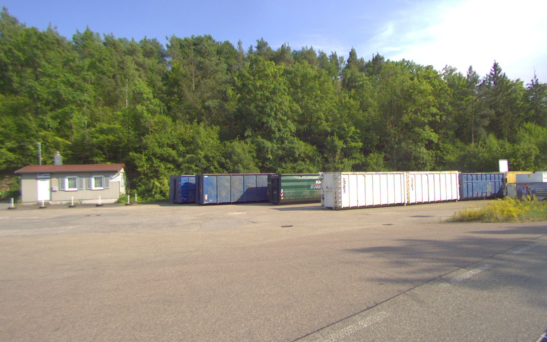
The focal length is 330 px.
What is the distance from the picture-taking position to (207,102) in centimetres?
4301

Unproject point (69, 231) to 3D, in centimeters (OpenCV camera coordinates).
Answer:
(-893, 256, 1479)

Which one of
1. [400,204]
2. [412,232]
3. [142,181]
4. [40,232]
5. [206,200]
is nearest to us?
[412,232]

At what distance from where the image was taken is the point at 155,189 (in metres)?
34.2

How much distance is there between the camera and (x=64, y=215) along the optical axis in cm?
2240

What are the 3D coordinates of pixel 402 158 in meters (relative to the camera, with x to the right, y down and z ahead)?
(19.80, -1.79, 49.60)

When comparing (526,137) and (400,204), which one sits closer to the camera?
(400,204)

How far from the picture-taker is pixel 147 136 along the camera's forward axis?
123 ft

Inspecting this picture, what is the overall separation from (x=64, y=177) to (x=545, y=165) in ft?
169

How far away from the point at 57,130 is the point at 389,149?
46959mm

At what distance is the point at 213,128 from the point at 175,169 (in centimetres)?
719

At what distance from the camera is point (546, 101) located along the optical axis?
2241 inches

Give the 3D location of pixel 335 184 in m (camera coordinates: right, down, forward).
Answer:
(4.31, 0.89, 22.78)

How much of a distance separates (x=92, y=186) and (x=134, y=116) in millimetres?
13155

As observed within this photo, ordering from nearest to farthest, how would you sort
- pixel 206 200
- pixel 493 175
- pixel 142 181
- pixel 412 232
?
pixel 412 232, pixel 206 200, pixel 493 175, pixel 142 181

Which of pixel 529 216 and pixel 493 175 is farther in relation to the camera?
pixel 493 175

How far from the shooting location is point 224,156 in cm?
3754

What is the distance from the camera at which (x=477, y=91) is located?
48.4m

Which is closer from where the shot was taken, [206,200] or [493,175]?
[206,200]

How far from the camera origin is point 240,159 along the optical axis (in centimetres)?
3733

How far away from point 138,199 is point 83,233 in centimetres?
2125

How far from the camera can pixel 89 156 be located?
45.1 m

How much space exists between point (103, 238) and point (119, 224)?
5306mm
